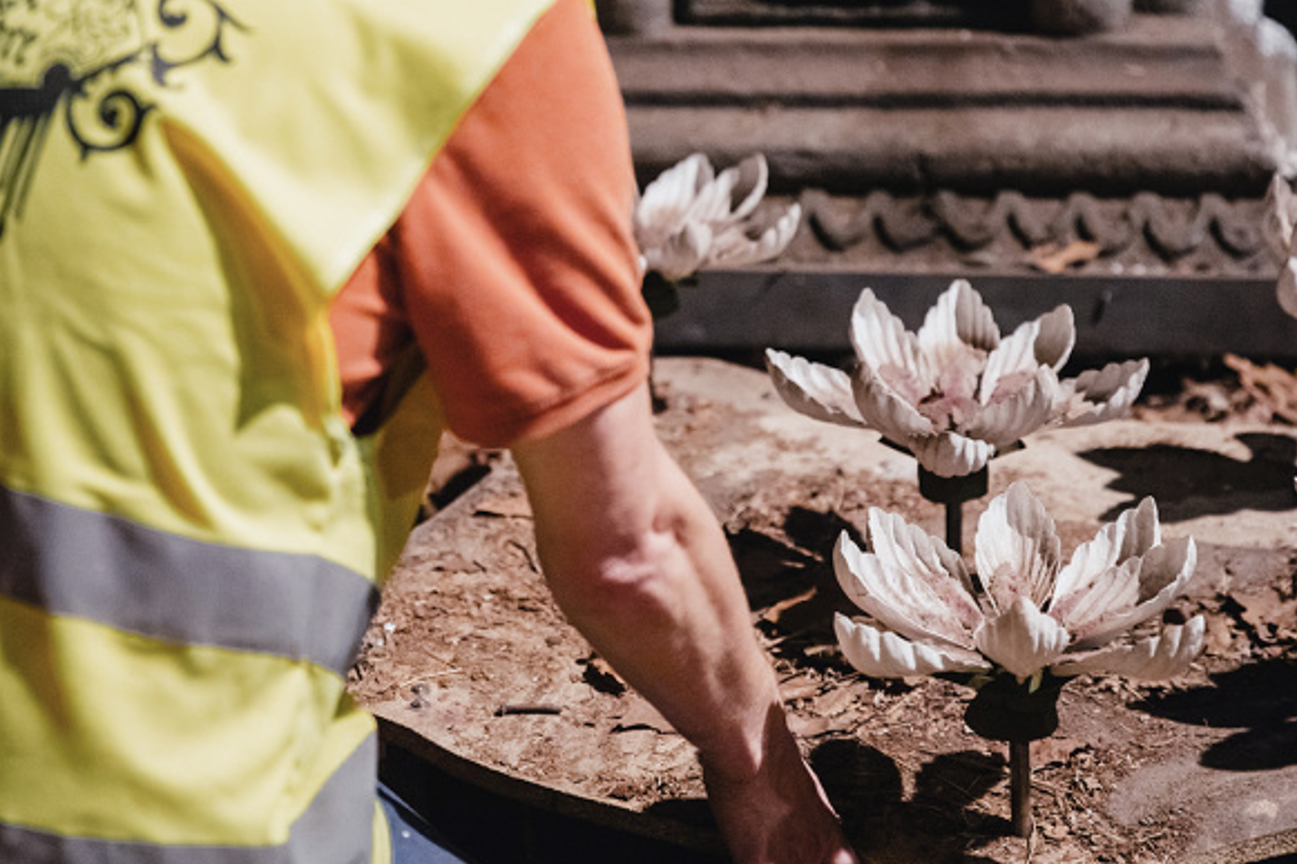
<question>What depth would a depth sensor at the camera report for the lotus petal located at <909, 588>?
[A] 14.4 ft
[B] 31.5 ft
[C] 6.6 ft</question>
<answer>[C] 6.6 ft</answer>
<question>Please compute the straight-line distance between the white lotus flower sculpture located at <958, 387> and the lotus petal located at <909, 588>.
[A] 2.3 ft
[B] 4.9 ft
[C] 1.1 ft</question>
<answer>[C] 1.1 ft</answer>
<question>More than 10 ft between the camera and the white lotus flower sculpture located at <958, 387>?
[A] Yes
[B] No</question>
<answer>[B] No</answer>
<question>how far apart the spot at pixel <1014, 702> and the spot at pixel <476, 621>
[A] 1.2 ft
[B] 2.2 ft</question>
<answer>[B] 2.2 ft</answer>
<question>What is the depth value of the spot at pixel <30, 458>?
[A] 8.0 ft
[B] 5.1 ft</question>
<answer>[B] 5.1 ft</answer>
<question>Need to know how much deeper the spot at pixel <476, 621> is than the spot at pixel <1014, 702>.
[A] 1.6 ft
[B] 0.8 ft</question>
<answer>[A] 1.6 ft</answer>
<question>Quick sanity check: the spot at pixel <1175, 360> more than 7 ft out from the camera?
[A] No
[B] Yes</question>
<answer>[B] Yes</answer>
